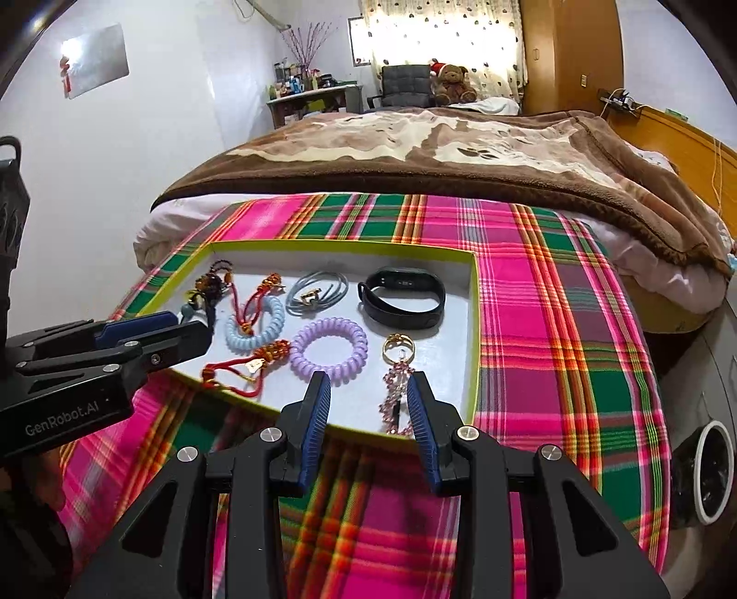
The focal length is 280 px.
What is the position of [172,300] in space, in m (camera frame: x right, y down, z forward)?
(-0.198, -0.009, 0.242)

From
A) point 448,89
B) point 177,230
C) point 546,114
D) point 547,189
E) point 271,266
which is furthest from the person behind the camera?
point 448,89

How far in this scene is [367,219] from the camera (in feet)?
1.077

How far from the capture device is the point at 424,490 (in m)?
0.126

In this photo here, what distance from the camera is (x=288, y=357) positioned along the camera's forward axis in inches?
7.71

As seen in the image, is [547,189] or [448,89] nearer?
[547,189]

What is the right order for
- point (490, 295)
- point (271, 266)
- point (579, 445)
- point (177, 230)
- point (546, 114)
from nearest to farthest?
point (579, 445) < point (490, 295) < point (271, 266) < point (177, 230) < point (546, 114)

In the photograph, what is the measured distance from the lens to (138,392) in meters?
0.182

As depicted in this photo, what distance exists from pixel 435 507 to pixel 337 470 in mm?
57

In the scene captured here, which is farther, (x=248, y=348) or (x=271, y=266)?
(x=271, y=266)

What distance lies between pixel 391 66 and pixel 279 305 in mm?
2593

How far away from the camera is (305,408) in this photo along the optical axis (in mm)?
92

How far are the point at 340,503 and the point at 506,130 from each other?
1.425 meters

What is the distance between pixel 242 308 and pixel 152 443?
0.458 feet

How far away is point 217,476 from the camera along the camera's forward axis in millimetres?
61

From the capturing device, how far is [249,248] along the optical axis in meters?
0.270

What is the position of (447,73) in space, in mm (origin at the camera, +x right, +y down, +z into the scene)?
(667, -1933, 1646)

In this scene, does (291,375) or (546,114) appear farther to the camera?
(546,114)

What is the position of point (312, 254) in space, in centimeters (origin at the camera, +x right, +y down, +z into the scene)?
(-4.9, -5.1, 25.3)

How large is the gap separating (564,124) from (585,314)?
1.570 metres

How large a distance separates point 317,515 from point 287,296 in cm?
17.3

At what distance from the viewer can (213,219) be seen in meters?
0.406

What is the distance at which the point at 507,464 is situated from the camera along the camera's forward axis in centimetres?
6.6
